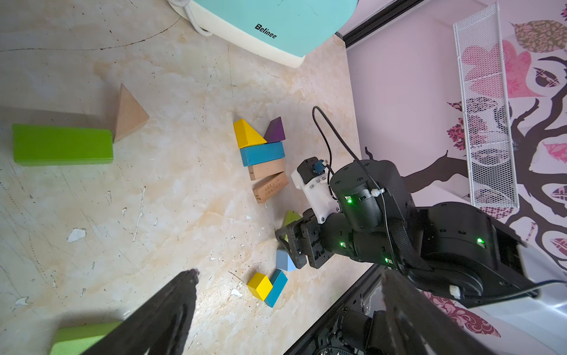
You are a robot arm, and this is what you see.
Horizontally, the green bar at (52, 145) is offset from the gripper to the left.
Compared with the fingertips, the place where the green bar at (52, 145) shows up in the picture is higher.
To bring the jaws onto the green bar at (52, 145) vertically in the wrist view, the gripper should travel 2.9 centimetres up.
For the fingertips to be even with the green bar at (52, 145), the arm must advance 9.8 centimetres.
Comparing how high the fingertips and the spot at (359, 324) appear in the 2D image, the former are higher.
